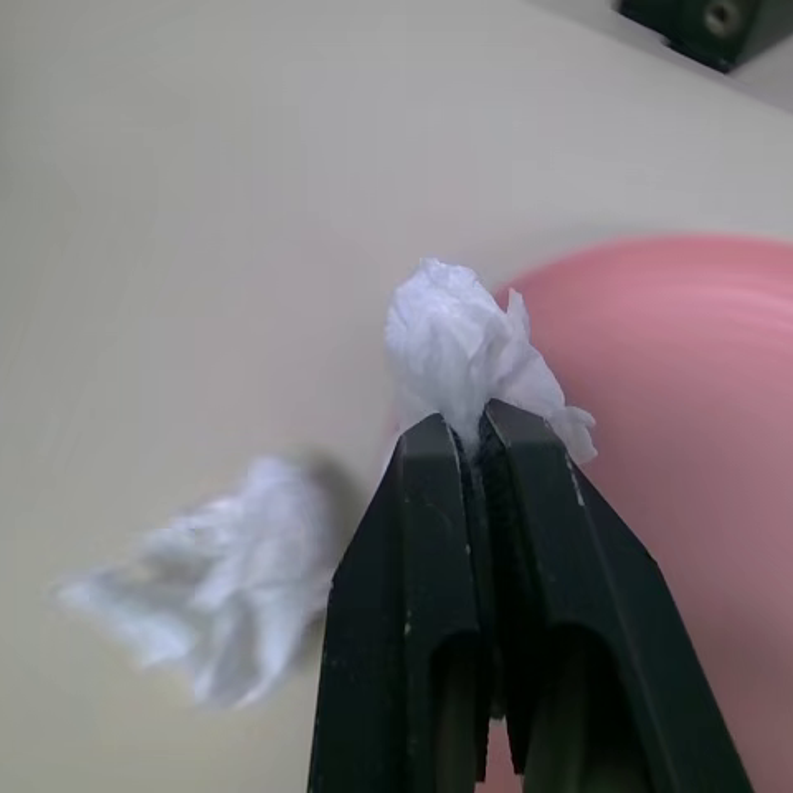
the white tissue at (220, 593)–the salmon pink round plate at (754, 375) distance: 166 millimetres.
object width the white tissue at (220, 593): 53 millimetres.
